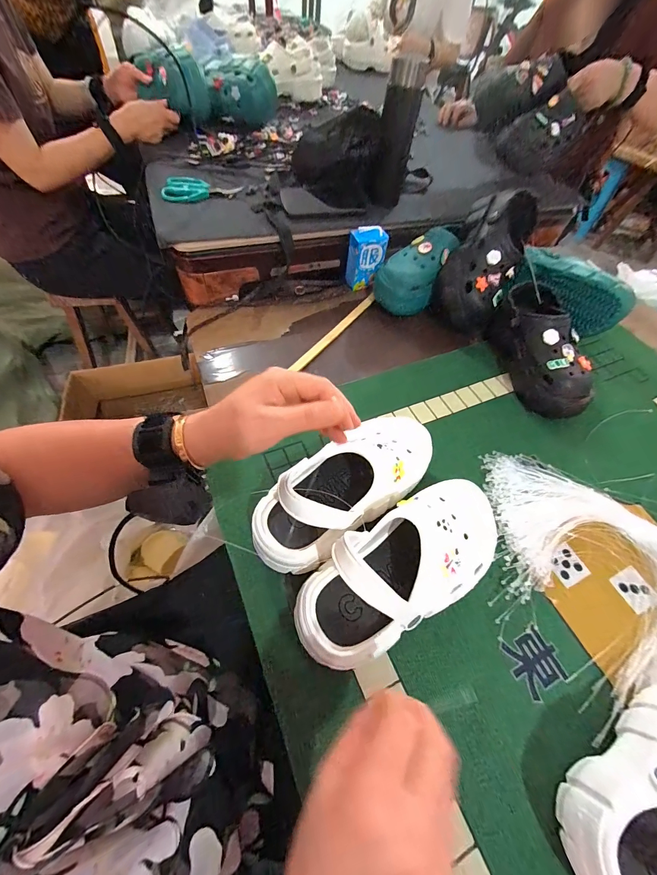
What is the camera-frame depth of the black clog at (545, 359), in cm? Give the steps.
Opposite edges: (509, 289), (575, 416)
Real size across the line of sight ≈ 23.6 cm
Apparent size = √((575 − 509)² + (416 − 289)²) = 143 px
Focal length ≈ 340 px
Depth = focal length × real size / apparent size = 340 × 23.6 / 143 = 56.1 cm
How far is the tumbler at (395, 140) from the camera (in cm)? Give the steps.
Opposite edges: (411, 55), (381, 206)
Real size across the line of sight ≈ 28.5 cm
Apparent size = √((411 − 381)² + (206 − 55)²) = 154 px
Depth = focal length × real size / apparent size = 340 × 28.5 / 154 = 62.9 cm
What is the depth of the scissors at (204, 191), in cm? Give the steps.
Opposite edges: (160, 189), (243, 189)
Real size across the line of sight ≈ 15.8 cm
Apparent size = 243 − 160 = 83 px
Depth = focal length × real size / apparent size = 340 × 15.8 / 83 = 64.7 cm
